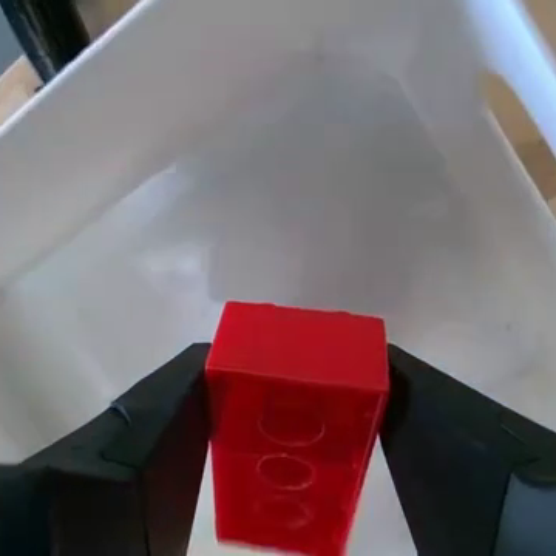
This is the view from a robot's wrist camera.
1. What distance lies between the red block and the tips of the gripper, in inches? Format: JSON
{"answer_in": 0.8}
